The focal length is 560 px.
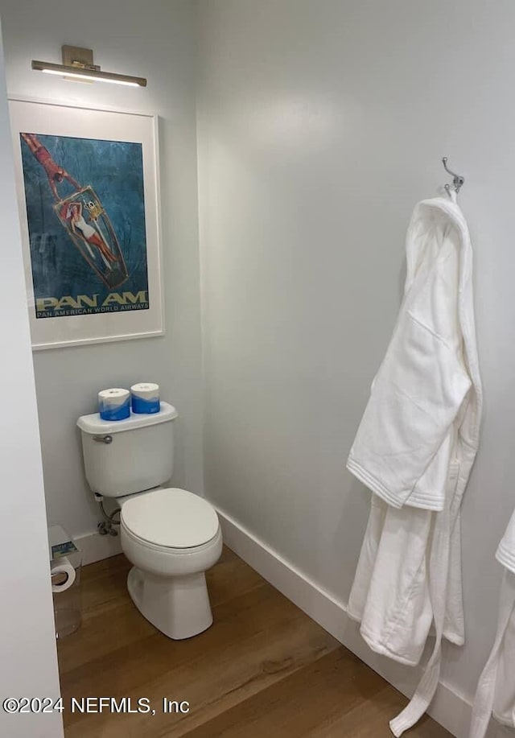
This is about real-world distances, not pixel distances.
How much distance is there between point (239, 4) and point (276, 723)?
8.35ft

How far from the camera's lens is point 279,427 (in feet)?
7.48

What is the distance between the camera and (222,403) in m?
2.64

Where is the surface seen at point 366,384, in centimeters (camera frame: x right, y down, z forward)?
(36, 5, 185)

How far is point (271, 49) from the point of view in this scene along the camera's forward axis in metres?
2.01

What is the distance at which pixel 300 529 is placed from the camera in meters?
2.25

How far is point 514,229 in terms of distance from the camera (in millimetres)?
1366

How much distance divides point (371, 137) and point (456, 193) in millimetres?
374

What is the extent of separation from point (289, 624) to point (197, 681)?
0.43 meters

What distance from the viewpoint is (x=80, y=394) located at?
2.41 m

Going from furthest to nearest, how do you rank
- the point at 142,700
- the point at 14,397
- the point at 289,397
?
the point at 289,397
the point at 142,700
the point at 14,397

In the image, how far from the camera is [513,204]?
1.36 metres

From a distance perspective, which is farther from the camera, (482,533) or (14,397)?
(482,533)

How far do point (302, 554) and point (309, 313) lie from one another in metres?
0.98

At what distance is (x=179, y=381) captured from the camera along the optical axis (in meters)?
2.70

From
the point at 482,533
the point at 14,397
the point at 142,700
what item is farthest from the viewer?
the point at 142,700

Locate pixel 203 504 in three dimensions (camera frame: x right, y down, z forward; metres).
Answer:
(-0.21, 0.54, 2.24)

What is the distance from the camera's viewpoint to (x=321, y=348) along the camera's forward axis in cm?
201

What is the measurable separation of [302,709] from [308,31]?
2.23 m

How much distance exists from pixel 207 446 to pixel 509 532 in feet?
5.69

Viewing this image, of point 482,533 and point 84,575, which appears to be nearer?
point 482,533

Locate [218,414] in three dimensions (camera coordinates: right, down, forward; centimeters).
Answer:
(-19, 22, 269)

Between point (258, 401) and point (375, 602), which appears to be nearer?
point (375, 602)
